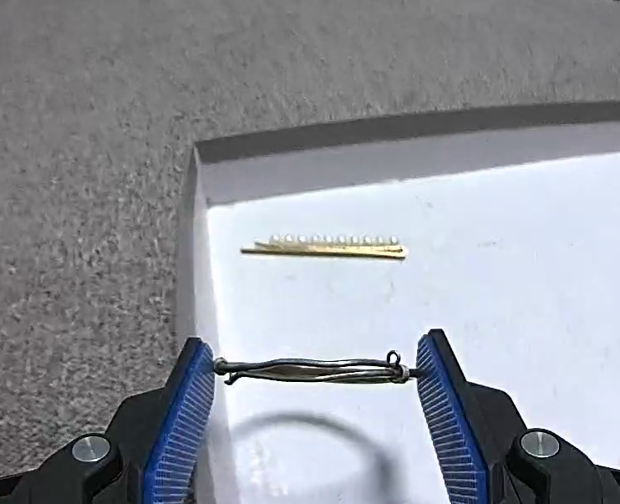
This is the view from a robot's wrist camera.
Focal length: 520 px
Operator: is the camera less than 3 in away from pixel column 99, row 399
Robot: no
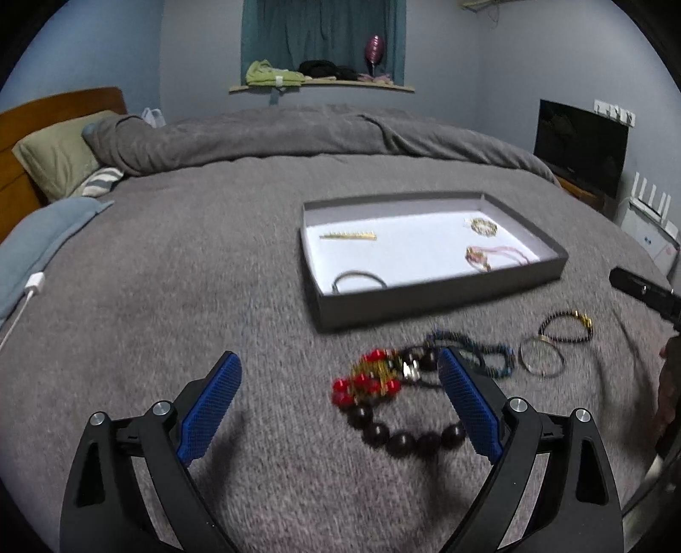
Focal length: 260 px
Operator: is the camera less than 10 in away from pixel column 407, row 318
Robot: yes
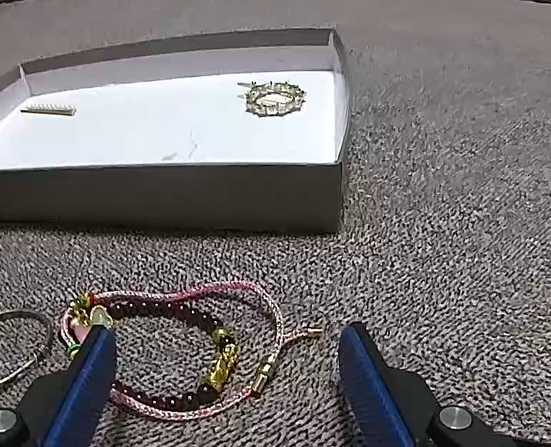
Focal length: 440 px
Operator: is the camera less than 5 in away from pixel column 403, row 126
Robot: no
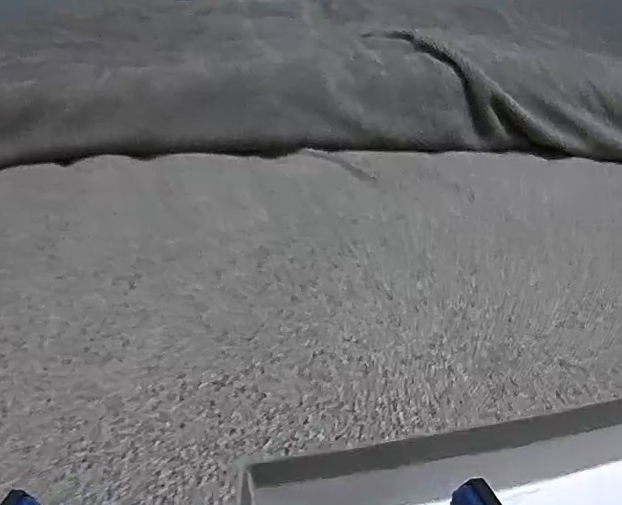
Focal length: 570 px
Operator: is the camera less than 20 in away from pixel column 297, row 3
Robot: no
